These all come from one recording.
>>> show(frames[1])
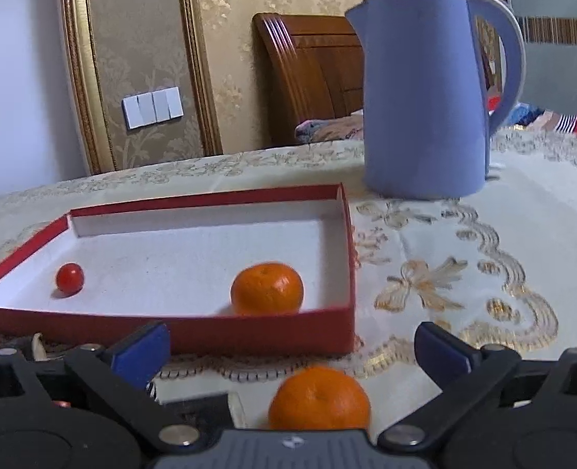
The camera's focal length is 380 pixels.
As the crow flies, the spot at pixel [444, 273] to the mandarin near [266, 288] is 0.130 meters.
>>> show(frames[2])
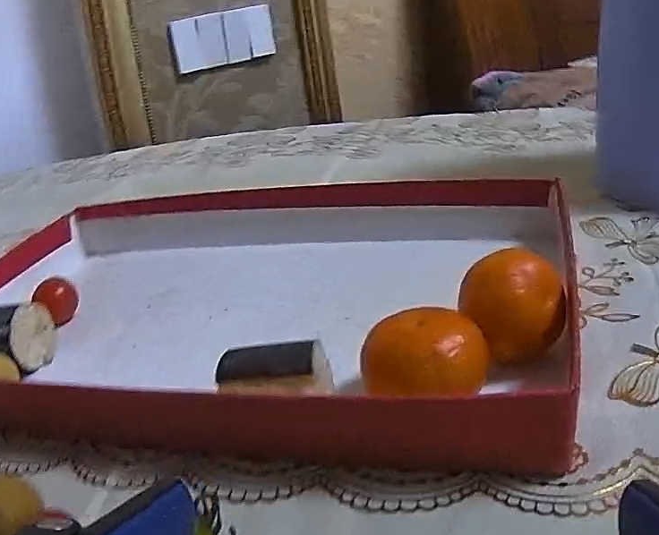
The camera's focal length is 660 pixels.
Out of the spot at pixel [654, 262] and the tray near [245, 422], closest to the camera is the tray near [245, 422].
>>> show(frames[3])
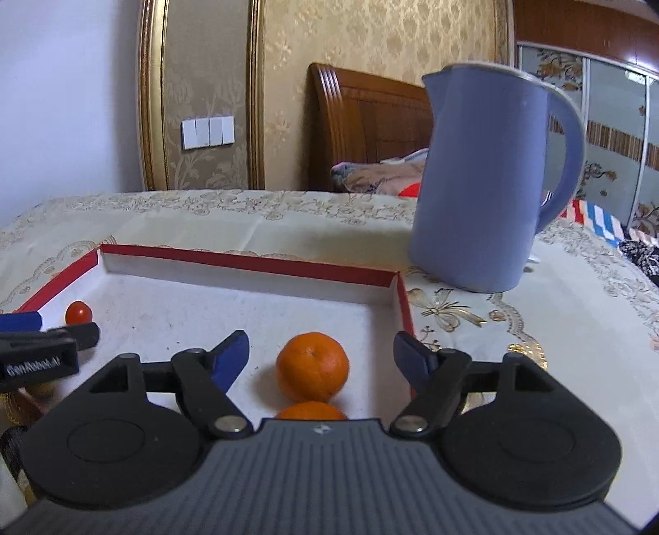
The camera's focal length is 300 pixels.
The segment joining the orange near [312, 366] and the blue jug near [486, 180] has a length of 0.230 meters.
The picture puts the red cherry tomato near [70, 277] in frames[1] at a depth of 0.289 meters.
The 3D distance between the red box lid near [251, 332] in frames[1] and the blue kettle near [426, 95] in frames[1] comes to 0.297 meters.
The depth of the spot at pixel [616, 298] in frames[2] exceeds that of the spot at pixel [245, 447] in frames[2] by 0.065 meters.
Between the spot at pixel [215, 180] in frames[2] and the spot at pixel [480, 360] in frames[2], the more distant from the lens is the spot at pixel [215, 180] in frames[2].
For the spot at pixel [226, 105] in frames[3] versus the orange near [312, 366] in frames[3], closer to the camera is the orange near [312, 366] in frames[3].
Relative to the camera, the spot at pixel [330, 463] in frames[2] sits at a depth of 0.215 meters.
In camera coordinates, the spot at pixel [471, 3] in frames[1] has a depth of 0.329 meters.
